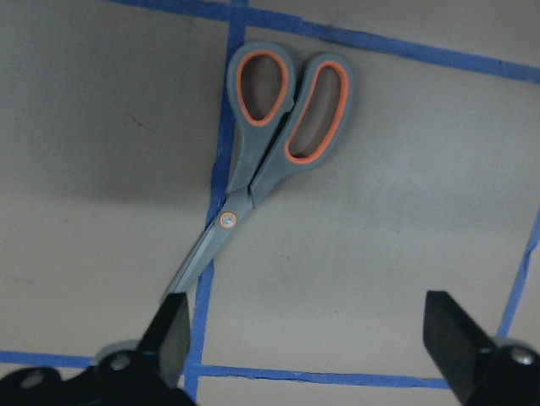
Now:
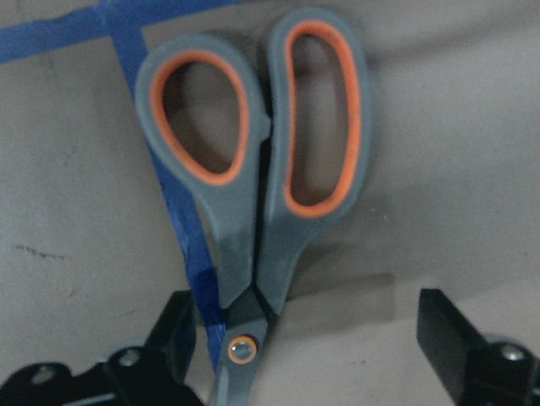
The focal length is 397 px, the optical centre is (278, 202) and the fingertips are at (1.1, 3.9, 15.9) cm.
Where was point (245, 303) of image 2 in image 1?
[240, 194]
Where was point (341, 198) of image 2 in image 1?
[312, 159]
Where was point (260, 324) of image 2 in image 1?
[243, 209]
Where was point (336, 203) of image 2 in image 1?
[309, 161]
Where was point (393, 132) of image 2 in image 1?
[353, 137]
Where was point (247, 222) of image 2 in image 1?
[259, 152]
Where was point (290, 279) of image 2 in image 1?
[269, 190]
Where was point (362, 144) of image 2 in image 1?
[334, 136]
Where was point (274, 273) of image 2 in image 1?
[263, 184]
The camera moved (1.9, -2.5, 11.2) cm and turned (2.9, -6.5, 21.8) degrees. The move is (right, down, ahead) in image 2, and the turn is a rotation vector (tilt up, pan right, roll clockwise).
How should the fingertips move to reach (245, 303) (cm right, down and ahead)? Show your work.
Same point in image 1: (240, 194)
Lens distortion: small
Without the rotation = (240, 194) rotated by (-2.9, 6.5, -21.8) degrees = (288, 220)
Shift in y = 220 - 303 = -83 px
Pixels from centre = 220 - 202 = 18 px
Depth = (focal length * move down - pixels from centre * move ahead) / shift = (397 * (-2.5) - 18 * 11.2) / (-83) = (-992.5 - 201.6) / (-83) = -1194.1 / (-83) = 14.4 cm
Right of the camera = (x - centre x) * depth / focal length = (245 - 278) * 14.4 / 397 = -1.2 cm
Down from the camera = (y - centre y) * depth / focal length = (303 - 202) * 14.4 / 397 = 3.7 cm
From the fingertips = (right, down, depth) - fingertips = (-1.2, 3.7, 14.4) - (1.1, 3.9, 15.9) = (-2.3, -0.2, -1.5) cm
Between the fingers? maybe
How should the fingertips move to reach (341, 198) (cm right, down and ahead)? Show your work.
Same point in image 1: (312, 159)
Lens distortion: small
Without the rotation = (312, 159) rotated by (-2.9, 6.5, -21.8) degrees = (342, 160)
Shift in y = 160 - 198 = -38 px
Pixels from centre = 160 - 202 = -42 px
Depth = (focal length * move down - pixels from centre * move ahead) / shift = (397 * (-2.5) - (-42) * 11.2) / (-38) = (-992.5 - (-470.4)) / (-38) = -522.1 / (-38) = 13.7 cm
Right of the camera = (x - centre x) * depth / focal length = (341 - 278) * 13.7 / 397 = 2.2 cm
Down from the camera = (y - centre y) * depth / focal length = (198 - 202) * 13.7 / 397 = -0.1 cm
From the fingertips = (right, down, depth) - fingertips = (2.2, -0.1, 13.7) - (1.1, 3.9, 15.9) = (1.1, -4.0, -2.2) cm
Between the fingers? no
